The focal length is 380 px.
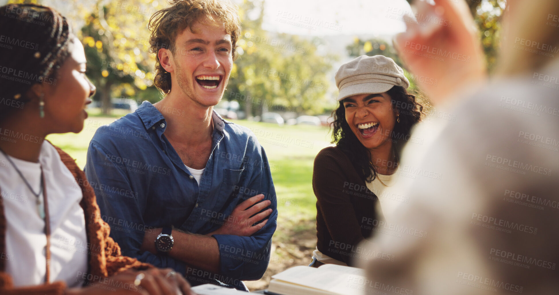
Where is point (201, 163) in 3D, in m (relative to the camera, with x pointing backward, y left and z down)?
(-2.80, 0.57, 0.12)

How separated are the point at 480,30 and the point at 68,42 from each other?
26.0 feet

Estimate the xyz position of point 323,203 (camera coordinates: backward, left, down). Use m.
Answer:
(-2.96, -0.34, 0.43)

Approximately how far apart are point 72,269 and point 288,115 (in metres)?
57.3

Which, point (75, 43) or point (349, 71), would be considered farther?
point (349, 71)

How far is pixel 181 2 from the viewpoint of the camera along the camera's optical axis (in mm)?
2992

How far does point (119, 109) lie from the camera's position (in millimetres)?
49312

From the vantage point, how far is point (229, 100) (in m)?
34.0

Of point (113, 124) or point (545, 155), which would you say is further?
point (113, 124)

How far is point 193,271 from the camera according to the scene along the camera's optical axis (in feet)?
8.11

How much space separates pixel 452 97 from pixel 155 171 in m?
2.05

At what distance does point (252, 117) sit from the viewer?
46812 mm

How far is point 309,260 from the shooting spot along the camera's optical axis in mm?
5777

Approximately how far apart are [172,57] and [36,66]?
1662mm

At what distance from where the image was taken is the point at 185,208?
8.48 ft

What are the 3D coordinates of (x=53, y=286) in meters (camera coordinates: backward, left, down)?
(-1.19, 0.70, 0.43)

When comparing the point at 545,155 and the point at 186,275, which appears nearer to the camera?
the point at 545,155

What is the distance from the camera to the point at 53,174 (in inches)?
61.8

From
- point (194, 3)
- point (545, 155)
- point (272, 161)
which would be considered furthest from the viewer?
point (272, 161)

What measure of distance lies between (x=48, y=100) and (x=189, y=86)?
1483 mm

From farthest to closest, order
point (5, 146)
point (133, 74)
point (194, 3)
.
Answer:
point (133, 74) > point (194, 3) > point (5, 146)

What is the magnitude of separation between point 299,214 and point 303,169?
6676mm

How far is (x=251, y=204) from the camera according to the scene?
276cm
